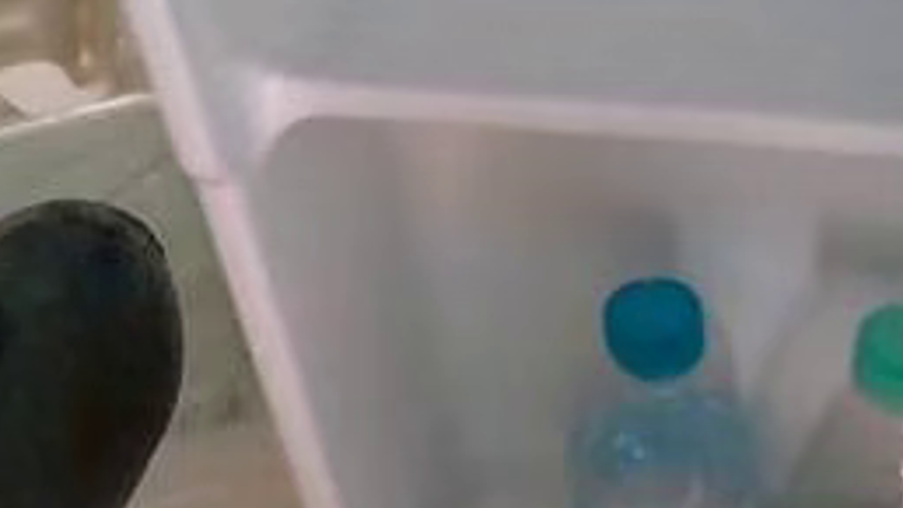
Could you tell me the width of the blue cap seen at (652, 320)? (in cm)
3.0
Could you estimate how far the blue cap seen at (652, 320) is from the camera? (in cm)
41.6
